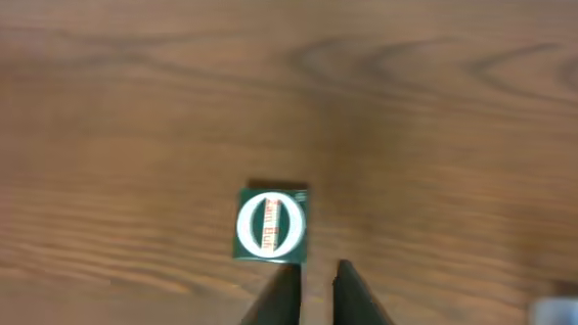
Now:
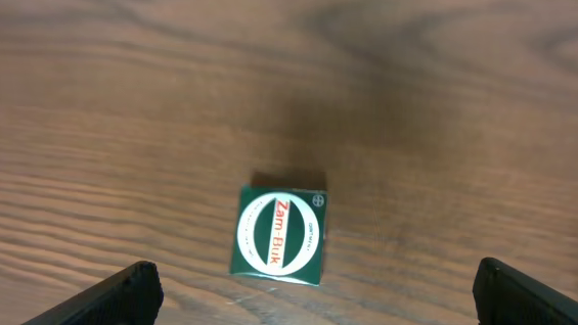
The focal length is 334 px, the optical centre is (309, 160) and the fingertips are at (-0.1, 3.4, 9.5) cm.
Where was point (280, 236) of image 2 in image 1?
[271, 226]
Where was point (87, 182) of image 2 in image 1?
[110, 194]
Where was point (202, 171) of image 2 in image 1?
[205, 180]
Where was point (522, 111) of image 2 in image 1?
[461, 121]
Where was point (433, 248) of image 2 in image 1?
[394, 232]
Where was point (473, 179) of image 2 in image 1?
[424, 176]
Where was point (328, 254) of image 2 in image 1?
[311, 242]
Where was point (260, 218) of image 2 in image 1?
[254, 213]
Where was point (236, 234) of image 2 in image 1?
[236, 227]
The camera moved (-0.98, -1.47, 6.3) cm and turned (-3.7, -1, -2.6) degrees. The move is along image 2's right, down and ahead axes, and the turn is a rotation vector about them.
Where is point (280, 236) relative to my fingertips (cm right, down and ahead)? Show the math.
In image 1: (271, 226)
Lens distortion: small
Without the rotation = (271, 226) rotated by (3.7, 1, 2.6) degrees = (275, 202)
Parallax in y = 202 - 236 = -34 px
Pixels from centre = 202 - 160 = 42 px
Depth = (focal length * move down - pixels from centre * move ahead) / parallax = (334 * (-1.47) - 42 * 6.3) / (-34) = (-490.98 - 264.6) / (-34) = -755.58 / (-34) = 22.2 cm
Right of the camera = (x - centre x) * depth / focal length = (280 - 309) * 22.2 / 334 = -1.9 cm
Down from the camera = (y - centre y) * depth / focal length = (236 - 160) * 22.2 / 334 = 5.1 cm
From the fingertips = (right, down, depth) - fingertips = (-1.9, 5.1, 22.2) - (-0.1, 3.4, 9.5) = (-1.8, 1.7, 12.7) cm
Would closing now pinch that exact spot? no
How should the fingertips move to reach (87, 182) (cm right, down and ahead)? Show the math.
In image 1: (110, 194)
Lens distortion: small
Without the rotation = (110, 194) rotated by (3.7, 1, 2.6) degrees = (118, 163)
Parallax in x = 118 - 87 = 31 px
Pixels from centre = 118 - 309 = -191 px
Depth = (focal length * move right - pixels from centre * move ahead) / parallax = (334 * (-0.98) - (-191) * 6.3) / 31 = (-327.32 - (-1203.3)) / 31 = 875.98 / 31 = 28.3 cm
Right of the camera ≈ -19.1 cm
Down from the camera ≈ 1.9 cm
From the fingertips = (right, down, depth) - fingertips = (-19.1, 1.9, 28.3) - (-0.1, 3.4, 9.5) = (-19.0, -1.5, 18.8) cm
Would closing now pinch that exact spot? no
